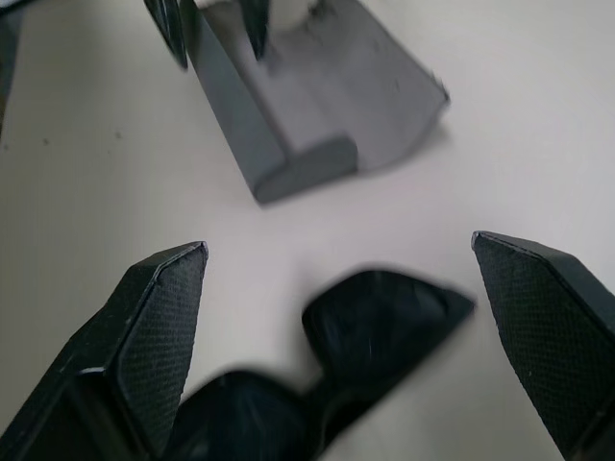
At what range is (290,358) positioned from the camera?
14.7 cm

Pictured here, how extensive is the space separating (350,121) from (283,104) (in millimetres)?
42

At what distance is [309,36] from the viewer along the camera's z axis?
0.884 ft

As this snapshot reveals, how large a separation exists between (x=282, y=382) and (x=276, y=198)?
0.301ft

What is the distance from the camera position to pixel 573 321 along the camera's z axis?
0.064m

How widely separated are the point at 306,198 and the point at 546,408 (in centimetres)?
14.3

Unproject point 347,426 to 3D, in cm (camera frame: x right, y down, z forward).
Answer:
(1.6, 7.0, 13.3)

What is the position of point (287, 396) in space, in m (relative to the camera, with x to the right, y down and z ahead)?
(-0.006, 0.059, 0.134)

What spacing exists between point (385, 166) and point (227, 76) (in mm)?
100

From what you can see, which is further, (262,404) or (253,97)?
(253,97)

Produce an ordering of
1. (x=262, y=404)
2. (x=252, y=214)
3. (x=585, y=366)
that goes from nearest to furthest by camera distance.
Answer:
1. (x=585, y=366)
2. (x=262, y=404)
3. (x=252, y=214)

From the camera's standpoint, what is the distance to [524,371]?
78 mm

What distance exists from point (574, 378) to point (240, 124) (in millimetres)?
175

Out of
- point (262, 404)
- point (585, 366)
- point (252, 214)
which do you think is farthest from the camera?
point (252, 214)

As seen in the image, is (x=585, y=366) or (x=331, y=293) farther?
(x=331, y=293)

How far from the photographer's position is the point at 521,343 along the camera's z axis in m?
0.079

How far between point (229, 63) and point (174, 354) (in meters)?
0.174

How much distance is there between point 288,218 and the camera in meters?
0.189

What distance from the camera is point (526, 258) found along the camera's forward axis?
0.078 m

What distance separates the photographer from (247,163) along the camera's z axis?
0.194m

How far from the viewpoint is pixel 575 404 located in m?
0.063

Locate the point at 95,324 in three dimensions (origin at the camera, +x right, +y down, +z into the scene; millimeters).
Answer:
(-34, 15, 61)

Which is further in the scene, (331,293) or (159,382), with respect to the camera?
(331,293)
